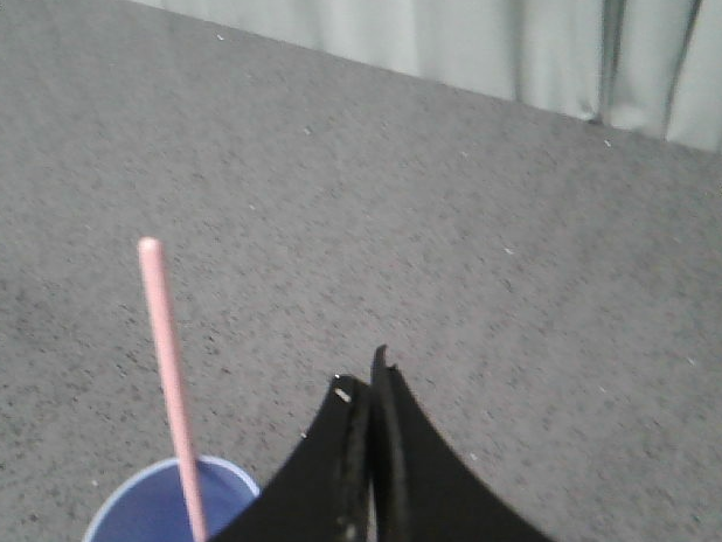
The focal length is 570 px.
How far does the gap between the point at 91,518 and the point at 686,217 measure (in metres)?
0.49

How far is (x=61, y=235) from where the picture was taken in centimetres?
51.5

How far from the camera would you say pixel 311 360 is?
0.41 meters

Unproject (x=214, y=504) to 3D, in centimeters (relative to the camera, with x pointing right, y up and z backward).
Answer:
(-7.0, -11.1, -27.9)

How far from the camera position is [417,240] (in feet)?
1.58

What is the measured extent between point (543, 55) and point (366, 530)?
0.55m

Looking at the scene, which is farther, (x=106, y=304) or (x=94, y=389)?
(x=106, y=304)

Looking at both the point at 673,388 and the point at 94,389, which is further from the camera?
the point at 94,389

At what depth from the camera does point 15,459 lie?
1.255ft

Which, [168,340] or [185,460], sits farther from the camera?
[185,460]

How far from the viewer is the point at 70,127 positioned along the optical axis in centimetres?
62.1

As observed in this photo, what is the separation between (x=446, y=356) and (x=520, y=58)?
1.077 ft

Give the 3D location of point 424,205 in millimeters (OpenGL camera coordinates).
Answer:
(57, 59, -509)

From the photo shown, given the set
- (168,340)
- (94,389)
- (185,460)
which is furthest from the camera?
(94,389)

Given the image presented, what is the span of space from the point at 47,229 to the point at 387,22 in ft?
1.31

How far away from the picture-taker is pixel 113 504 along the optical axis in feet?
0.84

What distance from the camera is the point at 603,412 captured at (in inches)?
14.81

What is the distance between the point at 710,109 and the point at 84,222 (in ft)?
1.84

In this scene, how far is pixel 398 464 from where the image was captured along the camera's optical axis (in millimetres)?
80

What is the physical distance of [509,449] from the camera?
364 millimetres

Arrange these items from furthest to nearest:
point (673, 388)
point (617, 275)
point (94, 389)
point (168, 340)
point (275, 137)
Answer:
1. point (275, 137)
2. point (617, 275)
3. point (94, 389)
4. point (673, 388)
5. point (168, 340)

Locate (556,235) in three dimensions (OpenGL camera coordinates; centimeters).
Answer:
(16.1, 2.9, -47.6)
